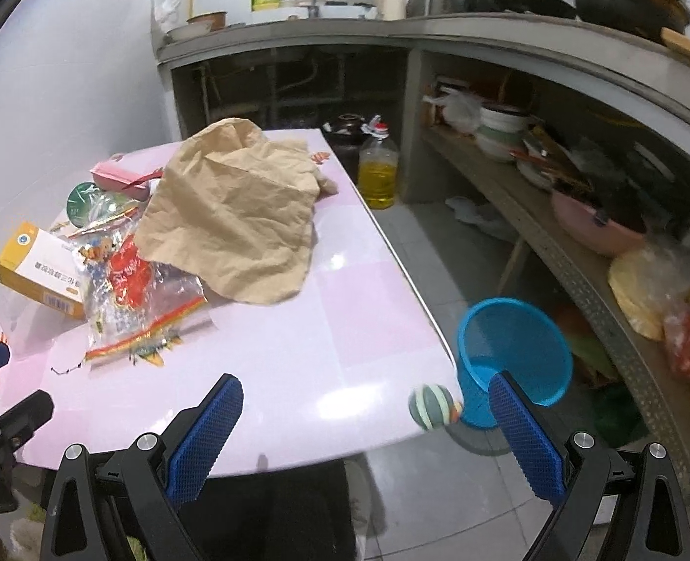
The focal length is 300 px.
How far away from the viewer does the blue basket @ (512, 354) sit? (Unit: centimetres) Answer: The blue basket @ (512, 354) sits about 64.0 centimeters away.
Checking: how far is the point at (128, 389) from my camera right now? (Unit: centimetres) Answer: Around 17.3 centimeters.
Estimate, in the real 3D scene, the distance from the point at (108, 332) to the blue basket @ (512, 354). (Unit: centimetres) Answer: Around 76.2 centimeters.
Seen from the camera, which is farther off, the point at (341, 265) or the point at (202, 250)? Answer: That's the point at (341, 265).
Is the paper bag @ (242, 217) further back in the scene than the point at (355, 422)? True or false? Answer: true
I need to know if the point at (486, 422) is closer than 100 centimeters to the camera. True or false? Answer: true
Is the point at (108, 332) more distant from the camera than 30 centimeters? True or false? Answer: false
